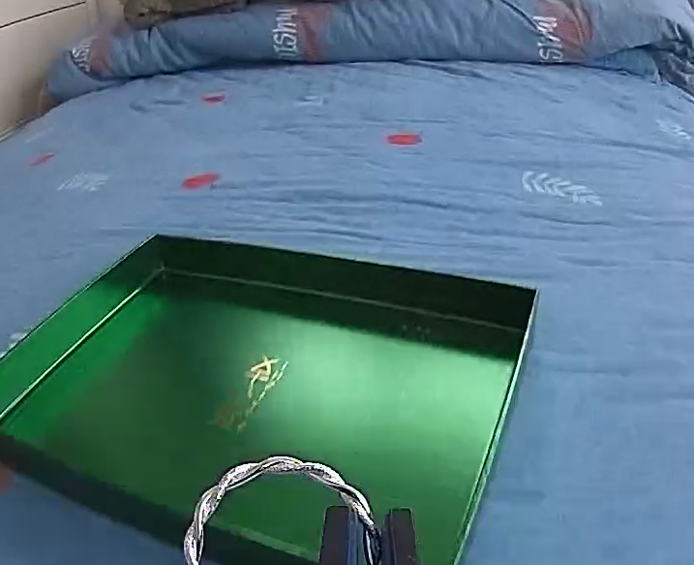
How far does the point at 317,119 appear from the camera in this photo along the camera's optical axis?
83.2cm

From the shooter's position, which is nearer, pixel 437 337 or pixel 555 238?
pixel 437 337

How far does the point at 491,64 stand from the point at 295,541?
1109mm

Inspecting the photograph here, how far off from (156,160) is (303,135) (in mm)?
195

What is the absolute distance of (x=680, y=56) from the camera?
3.531 feet

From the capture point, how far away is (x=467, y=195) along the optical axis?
1.892ft

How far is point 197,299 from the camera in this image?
1.419ft

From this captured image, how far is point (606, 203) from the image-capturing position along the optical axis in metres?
0.56

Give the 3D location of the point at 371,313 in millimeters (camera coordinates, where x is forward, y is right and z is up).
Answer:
(400, 16, -21)

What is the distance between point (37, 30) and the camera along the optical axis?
154.5 cm

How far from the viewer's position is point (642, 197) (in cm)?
57.1

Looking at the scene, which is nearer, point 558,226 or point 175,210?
point 558,226

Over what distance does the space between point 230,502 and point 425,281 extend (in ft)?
0.62

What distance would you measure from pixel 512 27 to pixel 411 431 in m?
1.06

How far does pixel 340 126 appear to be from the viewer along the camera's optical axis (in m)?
0.80

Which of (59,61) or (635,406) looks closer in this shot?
(635,406)

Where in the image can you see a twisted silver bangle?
(249, 500)

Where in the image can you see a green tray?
(500, 413)

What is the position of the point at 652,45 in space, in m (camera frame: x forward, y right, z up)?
(1.078, 0.632, 0.525)
